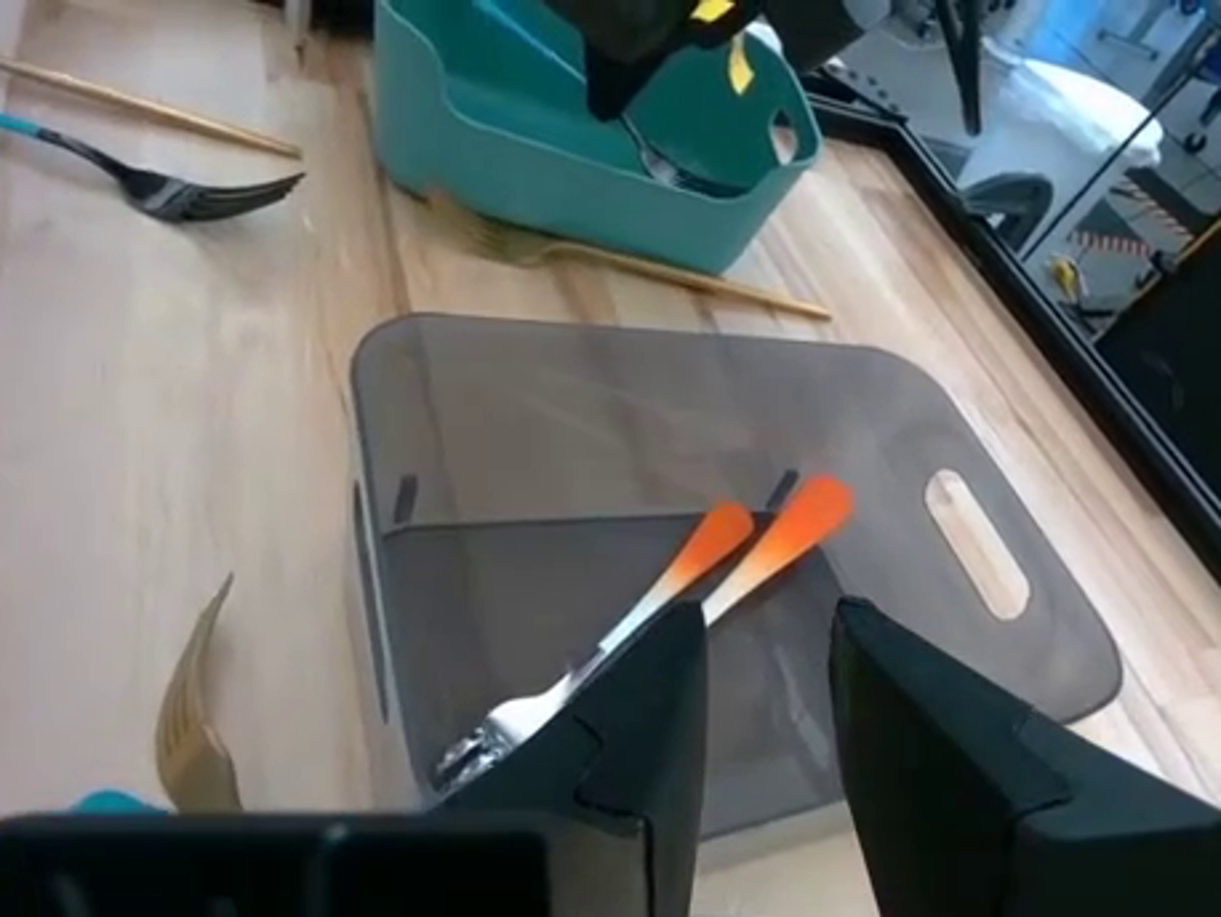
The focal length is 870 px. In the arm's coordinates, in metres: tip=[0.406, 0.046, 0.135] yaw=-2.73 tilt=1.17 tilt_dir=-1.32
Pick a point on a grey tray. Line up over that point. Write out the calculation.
Grey tray: pixel (646, 438)
Spot straight below the gripper: below the picture
Gap right in the picture ~ 0.017 m
Gap up in the picture ~ 0.172 m
Picture right, in the arm's axes = (cos(yaw), sin(yaw)) = (cos(-2.73), sin(-2.73)) = (-0.916, -0.400)
Picture up, in the arm's axes = (-sin(yaw), cos(yaw)) = (0.400, -0.916)
Move = gap right * picture right + gap up * picture up = 0.017 * (-0.916, -0.400) + 0.172 * (0.400, -0.916) = (0.053, -0.164) m
Target = tip + move = (0.406, 0.046) + (0.053, -0.164) = (0.459, -0.118) m
Length of the move = sqrt(0.053**2 + (-0.164)**2) = 0.172 m
Lined up before moving (within 0.02 m)? 0.172 >= 0.02, so no
